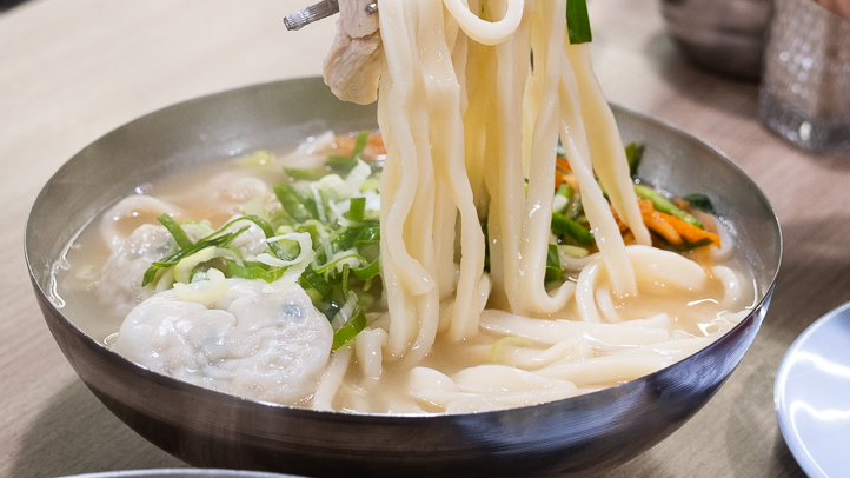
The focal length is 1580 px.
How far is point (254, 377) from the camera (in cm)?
42.8
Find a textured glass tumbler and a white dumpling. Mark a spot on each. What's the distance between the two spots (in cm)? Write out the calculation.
Textured glass tumbler: pixel (825, 79), depth ≈ 59.9 cm
White dumpling: pixel (233, 338), depth ≈ 43.3 cm
Gap in the image plane ≈ 21.5 cm
Depth gap = 59.9 - 43.3 = 16.6 cm
Total distance = sqrt(gap in the image plane^2 + depth gap^2) = sqrt(21.5^2 + 16.6^2) = 27.2 cm
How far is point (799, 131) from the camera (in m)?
0.614
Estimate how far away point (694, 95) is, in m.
0.652
